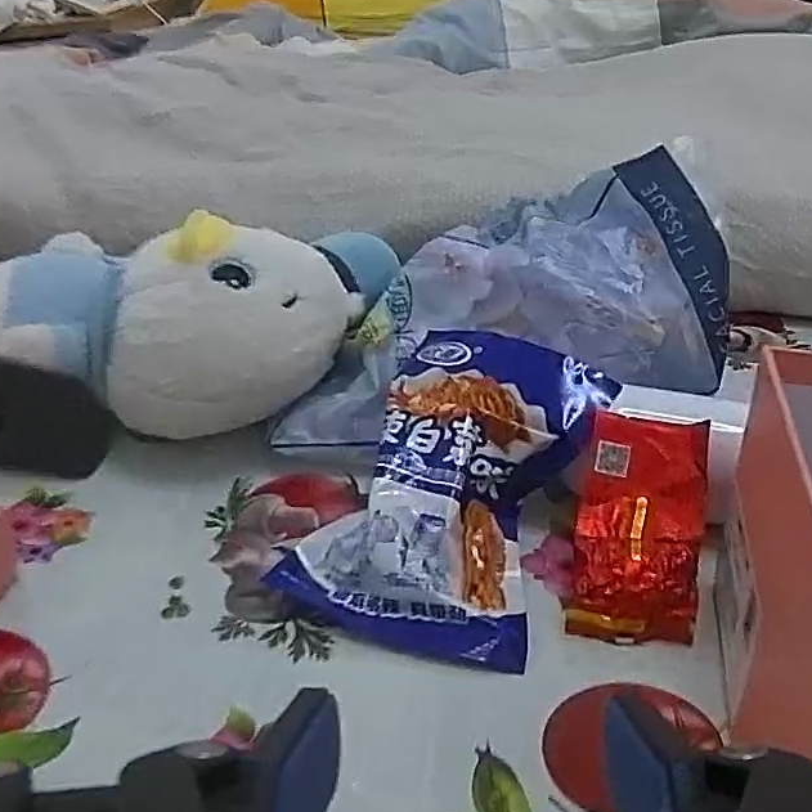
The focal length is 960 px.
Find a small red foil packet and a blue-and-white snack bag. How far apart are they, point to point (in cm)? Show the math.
Small red foil packet: pixel (637, 543), depth ~ 39.0 cm
Blue-and-white snack bag: pixel (444, 511), depth ~ 40.1 cm
Gap in the image plane ~ 8.1 cm
Depth gap = 40.1 - 39.0 = 1.1 cm
Distance = sqrt(gap in the image plane**2 + depth gap**2) = sqrt(8.1**2 + 1.1**2) = 8.2 cm
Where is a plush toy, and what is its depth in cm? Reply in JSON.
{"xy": [200, 318], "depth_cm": 42.8}
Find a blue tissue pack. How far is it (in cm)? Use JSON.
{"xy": [586, 279], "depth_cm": 47.3}
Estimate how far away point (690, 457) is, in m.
0.406
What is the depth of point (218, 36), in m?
1.074
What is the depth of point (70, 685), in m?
0.340
